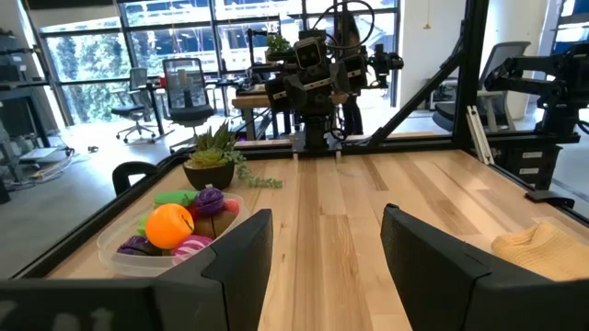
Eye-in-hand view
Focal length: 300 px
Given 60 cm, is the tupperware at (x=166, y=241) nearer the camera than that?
yep
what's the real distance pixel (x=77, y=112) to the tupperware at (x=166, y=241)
565.8 cm
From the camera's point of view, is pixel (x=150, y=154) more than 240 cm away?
yep
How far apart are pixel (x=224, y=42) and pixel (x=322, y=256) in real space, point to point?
479.1 cm
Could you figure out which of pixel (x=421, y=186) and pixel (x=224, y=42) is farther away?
pixel (x=224, y=42)
